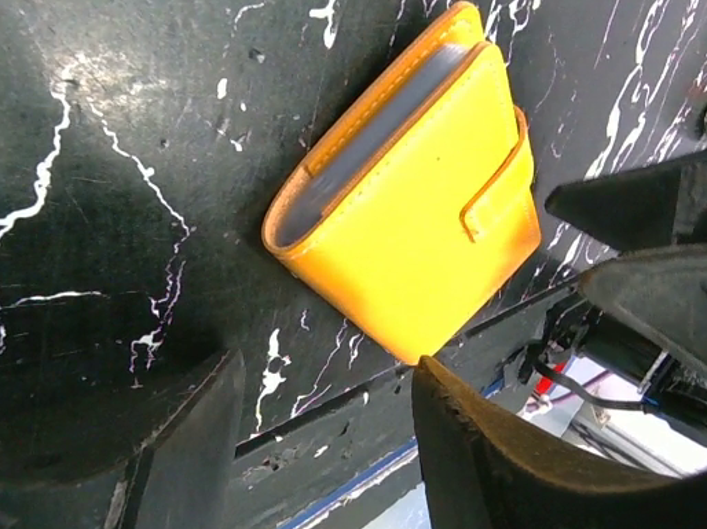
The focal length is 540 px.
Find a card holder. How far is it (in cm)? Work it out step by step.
Pixel: (403, 217)
Opposite edges: (327, 300), (512, 105)
Apparent span = √((512 - 327)² + (300 - 105)²) = 269 px
Physical span ≈ 7.1 cm
Distance = focal length · physical span / apparent span = 540 · 7.1 / 269 = 14.3 cm
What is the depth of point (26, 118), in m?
0.09
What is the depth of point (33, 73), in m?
0.08
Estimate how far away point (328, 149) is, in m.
0.13
